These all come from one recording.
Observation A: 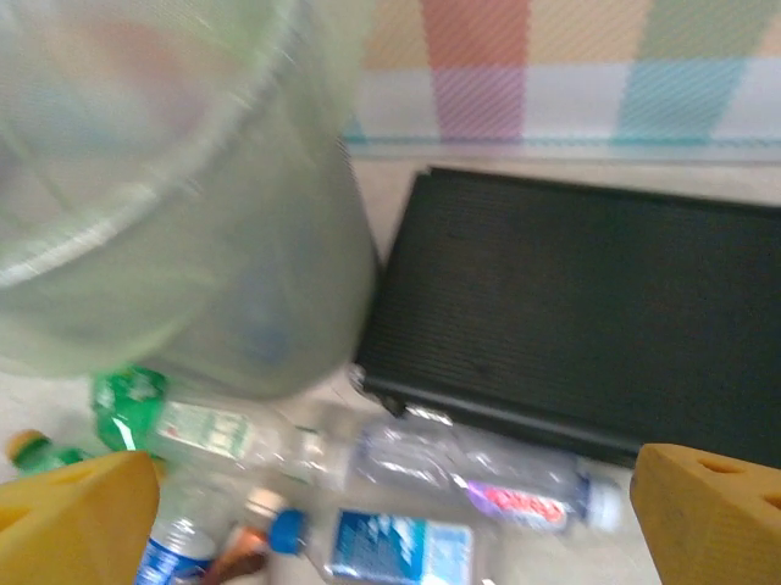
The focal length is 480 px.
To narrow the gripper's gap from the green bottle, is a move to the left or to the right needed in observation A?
left
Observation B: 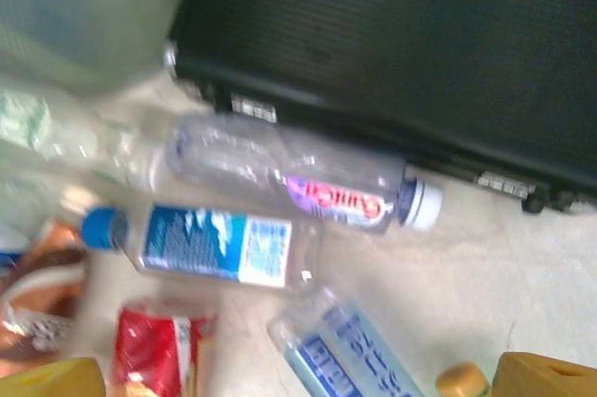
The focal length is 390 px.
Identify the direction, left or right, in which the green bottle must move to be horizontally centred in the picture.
left
